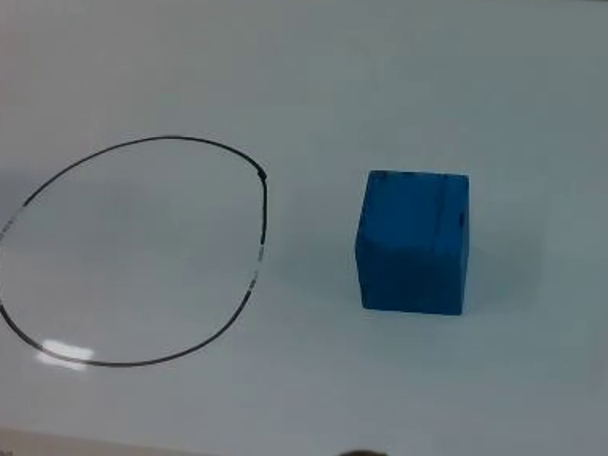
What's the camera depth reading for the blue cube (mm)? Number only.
429

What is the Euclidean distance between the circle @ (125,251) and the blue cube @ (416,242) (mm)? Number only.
167

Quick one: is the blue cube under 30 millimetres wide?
no

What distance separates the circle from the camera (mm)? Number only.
500

